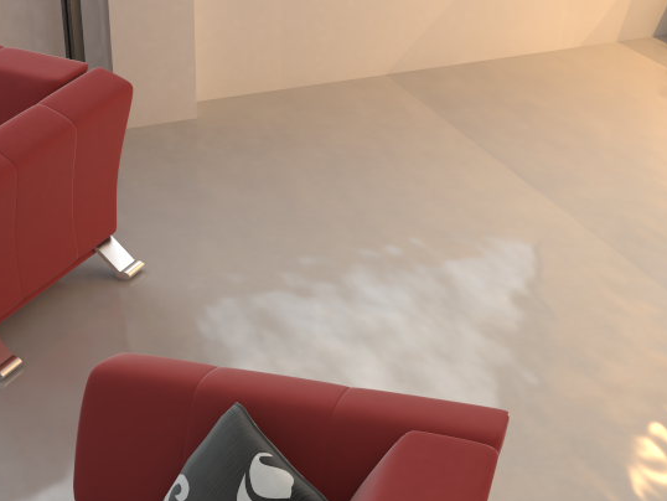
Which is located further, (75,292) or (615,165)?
(615,165)

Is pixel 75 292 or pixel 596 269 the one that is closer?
pixel 75 292

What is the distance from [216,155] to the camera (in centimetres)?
497

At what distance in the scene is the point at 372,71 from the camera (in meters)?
5.86

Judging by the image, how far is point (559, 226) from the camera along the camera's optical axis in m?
4.51

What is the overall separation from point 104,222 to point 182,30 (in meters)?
1.46

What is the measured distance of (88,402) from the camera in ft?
7.85

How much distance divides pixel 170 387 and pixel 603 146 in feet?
10.9

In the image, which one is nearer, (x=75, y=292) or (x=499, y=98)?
(x=75, y=292)

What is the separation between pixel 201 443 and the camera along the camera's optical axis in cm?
225

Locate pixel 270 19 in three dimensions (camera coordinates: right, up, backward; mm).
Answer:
(-312, 1139, -5472)

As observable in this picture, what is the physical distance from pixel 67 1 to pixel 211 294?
168cm

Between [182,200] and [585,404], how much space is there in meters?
1.91

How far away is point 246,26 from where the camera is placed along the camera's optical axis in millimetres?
5435

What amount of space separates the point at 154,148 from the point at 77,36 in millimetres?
602

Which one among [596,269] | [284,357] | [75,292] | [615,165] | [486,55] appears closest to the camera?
[284,357]

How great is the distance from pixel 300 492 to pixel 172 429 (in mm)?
415

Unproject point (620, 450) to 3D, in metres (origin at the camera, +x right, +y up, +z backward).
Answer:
(0.84, -0.59, -3.32)

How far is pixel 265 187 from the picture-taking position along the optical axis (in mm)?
4713

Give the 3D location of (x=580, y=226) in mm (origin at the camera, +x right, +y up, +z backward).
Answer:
(982, 94, -4519)

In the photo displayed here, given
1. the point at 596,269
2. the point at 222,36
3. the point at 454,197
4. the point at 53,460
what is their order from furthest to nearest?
the point at 222,36, the point at 454,197, the point at 596,269, the point at 53,460

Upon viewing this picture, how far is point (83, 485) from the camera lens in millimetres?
2415

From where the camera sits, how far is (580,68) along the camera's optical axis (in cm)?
605
